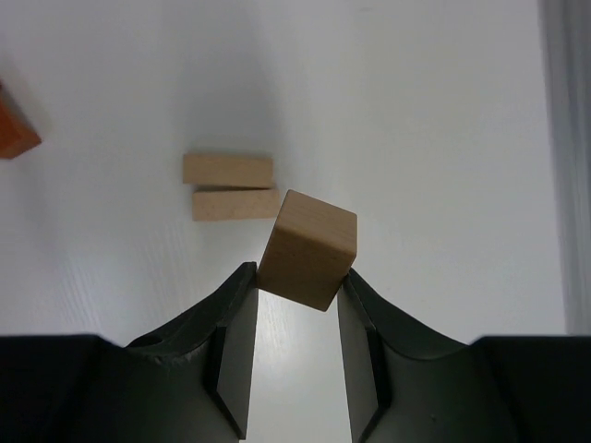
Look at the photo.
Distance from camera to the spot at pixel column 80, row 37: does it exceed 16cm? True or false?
true

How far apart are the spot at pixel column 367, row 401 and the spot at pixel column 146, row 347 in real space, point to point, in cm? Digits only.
4.9

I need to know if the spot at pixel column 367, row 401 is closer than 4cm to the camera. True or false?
false

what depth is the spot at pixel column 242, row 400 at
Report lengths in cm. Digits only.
10.7

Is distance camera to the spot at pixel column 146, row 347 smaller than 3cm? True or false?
false

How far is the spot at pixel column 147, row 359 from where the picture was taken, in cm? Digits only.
4.2

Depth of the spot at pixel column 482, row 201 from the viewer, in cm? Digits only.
36.2

